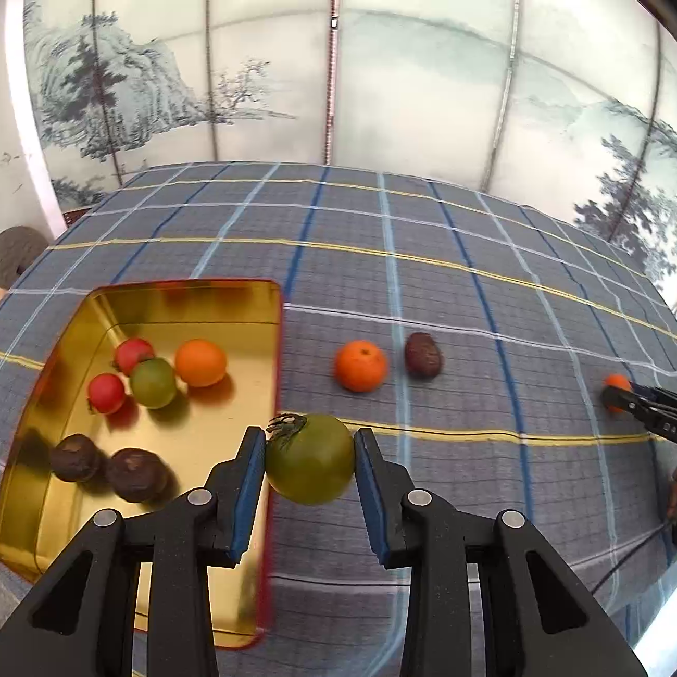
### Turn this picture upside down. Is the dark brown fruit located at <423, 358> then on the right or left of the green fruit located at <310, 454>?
left

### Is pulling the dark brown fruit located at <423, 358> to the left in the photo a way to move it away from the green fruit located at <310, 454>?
no

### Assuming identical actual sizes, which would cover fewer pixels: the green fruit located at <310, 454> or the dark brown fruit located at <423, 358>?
the dark brown fruit

